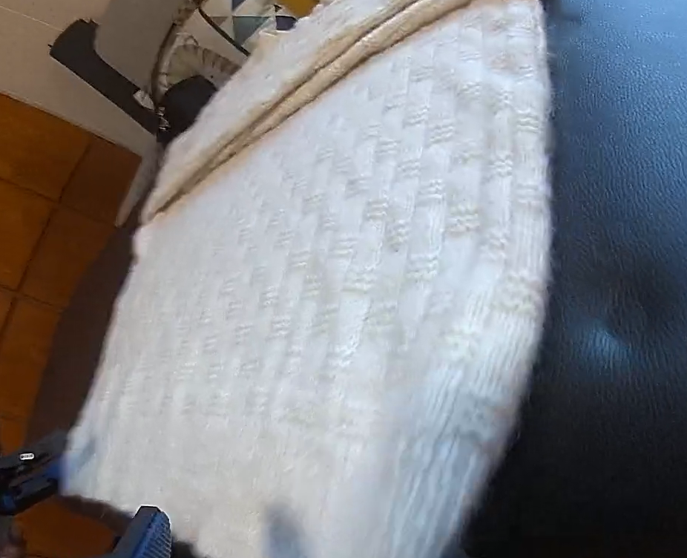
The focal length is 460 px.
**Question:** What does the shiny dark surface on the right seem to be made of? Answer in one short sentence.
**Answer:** It seems to be made of black leather or imitation leather.

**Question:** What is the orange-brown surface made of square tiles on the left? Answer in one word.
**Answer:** Floor

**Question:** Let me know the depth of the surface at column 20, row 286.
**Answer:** around 1.193 metres

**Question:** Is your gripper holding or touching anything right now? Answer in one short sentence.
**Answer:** My gripper doesn't seem to be holding anything, though its blurry fingers are close to the white knit fabric.

